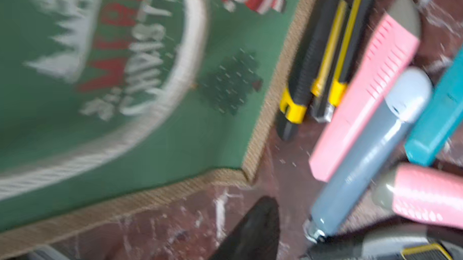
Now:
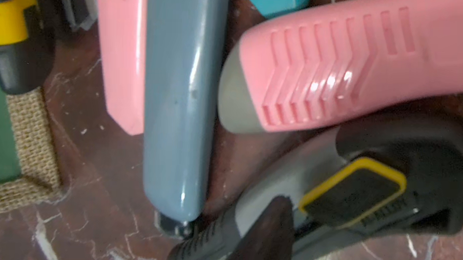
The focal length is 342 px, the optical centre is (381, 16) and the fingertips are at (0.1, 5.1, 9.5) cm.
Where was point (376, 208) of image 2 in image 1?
out of view
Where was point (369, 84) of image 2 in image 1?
[448, 215]
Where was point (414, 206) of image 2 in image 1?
out of view
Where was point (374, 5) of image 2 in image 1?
[461, 185]
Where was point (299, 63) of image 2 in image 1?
[422, 192]
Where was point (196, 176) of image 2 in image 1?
[344, 214]
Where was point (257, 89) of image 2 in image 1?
[398, 193]
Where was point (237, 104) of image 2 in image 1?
[385, 194]
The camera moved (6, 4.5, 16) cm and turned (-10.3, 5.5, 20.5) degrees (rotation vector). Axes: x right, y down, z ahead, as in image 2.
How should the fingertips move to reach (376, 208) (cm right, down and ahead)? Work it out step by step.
Match in image 1: out of view, so can't triangulate
Estimated depth: about 9.4 cm
Right of the camera: about -0.1 cm
Down from the camera: about 4.9 cm
Offset = (right, down, depth) - fingertips = (-0.1, 4.9, 9.4) - (0.1, 5.1, 9.5) = (-0.2, -0.2, -0.1) cm
Between the fingers? yes
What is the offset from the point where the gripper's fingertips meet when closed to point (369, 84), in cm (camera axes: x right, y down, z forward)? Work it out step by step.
Match in image 1: (448, 215)
Lens distortion: small, but non-square pixels can throw off triangulation
Estimated depth: about 9.7 cm
Right of the camera = (x - centre x) * depth / focal length = (369 - 381) * 9.7 / 342 = -0.3 cm
Down from the camera = (y - centre y) * depth / focal length = (84 - 16) * 9.7 / 342 = 1.9 cm
Offset = (right, down, depth) - fingertips = (-0.3, 1.9, 9.7) - (0.1, 5.1, 9.5) = (-0.4, -3.2, 0.2) cm
Between the fingers? no
